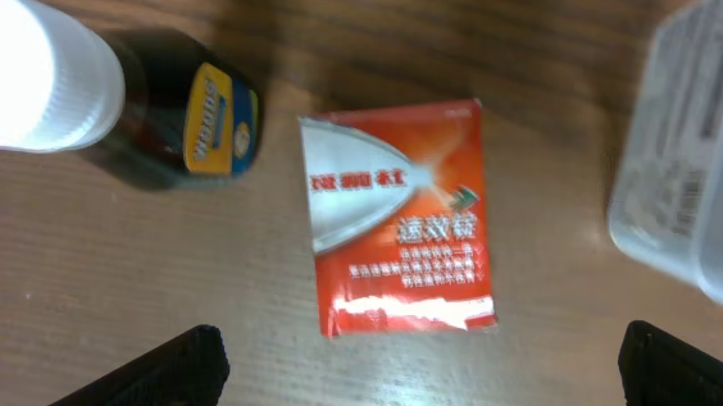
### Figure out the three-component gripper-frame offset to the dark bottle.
It needs 68 millimeters left, 47 millimeters up and 35 millimeters forward.

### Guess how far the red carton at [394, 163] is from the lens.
Roughly 156 millimeters.

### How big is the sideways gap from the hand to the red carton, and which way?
Best guess: 7 millimeters left.

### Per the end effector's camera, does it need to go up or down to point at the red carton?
Move the hand up.

